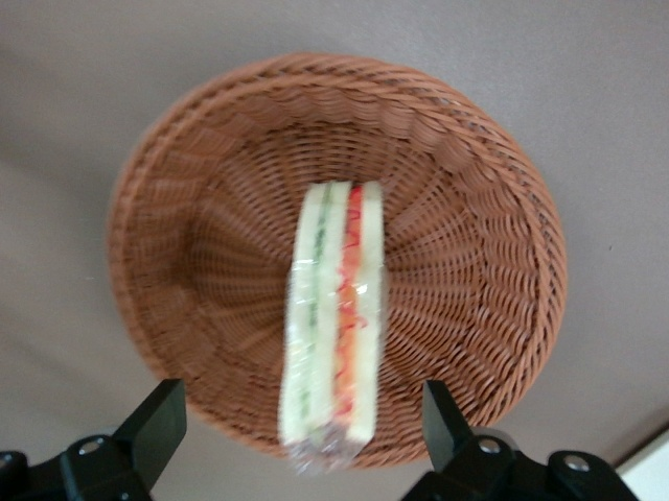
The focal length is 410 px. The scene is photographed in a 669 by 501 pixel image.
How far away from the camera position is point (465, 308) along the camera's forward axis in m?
0.30

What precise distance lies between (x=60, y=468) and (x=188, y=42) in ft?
0.81

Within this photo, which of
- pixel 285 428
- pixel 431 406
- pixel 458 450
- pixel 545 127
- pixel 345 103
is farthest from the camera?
pixel 545 127

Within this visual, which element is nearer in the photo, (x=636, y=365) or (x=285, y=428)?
(x=285, y=428)

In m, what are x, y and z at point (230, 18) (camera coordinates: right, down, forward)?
(-0.066, -0.147, 0.249)

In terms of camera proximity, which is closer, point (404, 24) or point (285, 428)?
point (285, 428)

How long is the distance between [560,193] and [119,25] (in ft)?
1.01

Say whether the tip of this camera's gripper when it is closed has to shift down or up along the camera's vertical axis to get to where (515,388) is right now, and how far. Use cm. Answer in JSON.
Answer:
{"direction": "down", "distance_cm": 3.6}

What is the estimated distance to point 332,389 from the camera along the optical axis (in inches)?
8.10

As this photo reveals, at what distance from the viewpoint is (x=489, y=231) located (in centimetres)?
26.4

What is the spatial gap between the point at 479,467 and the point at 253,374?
0.27 metres

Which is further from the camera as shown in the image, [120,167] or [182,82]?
[120,167]

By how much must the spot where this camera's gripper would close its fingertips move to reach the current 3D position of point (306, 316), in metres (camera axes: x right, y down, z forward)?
(-0.004, -0.020, 0.050)

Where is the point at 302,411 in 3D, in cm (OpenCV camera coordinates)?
(-1.8, 7.9, 20.5)

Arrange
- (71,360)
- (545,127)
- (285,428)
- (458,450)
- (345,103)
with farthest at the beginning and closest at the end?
(71,360)
(545,127)
(345,103)
(285,428)
(458,450)

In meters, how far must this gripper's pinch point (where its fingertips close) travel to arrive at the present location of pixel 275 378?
0.19

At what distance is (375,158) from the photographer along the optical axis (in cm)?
26.1

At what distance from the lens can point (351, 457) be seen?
211mm

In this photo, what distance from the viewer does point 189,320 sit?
1.040ft

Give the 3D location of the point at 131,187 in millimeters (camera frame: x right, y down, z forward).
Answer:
(-125, -42, 245)

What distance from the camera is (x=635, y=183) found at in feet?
0.86

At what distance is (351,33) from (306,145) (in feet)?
0.24

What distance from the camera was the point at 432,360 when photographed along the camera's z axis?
1.042 feet

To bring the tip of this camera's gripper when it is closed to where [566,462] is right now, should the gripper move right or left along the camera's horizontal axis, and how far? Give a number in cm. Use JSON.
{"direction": "right", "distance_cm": 6.6}

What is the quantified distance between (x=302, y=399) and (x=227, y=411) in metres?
0.14

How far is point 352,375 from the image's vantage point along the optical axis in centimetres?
20.9

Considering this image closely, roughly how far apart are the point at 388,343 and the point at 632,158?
20.7cm
